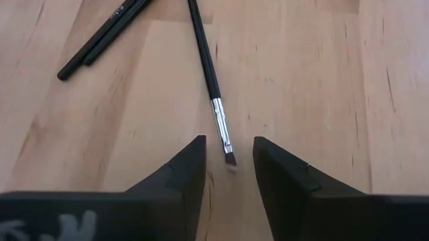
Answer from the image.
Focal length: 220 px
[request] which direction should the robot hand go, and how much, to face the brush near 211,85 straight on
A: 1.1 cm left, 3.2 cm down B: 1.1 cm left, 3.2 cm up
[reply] B
